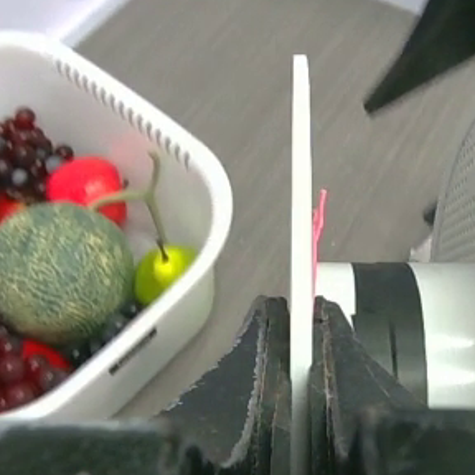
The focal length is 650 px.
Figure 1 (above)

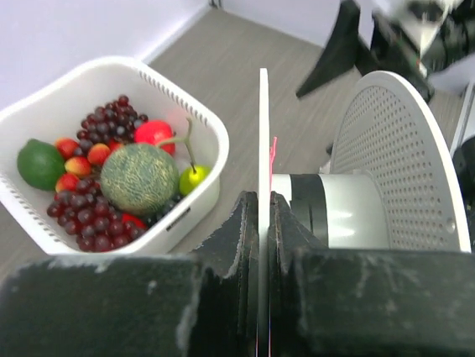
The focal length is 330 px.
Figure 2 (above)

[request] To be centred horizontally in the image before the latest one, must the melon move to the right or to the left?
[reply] right
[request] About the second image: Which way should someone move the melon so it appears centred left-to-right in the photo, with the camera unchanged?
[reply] right
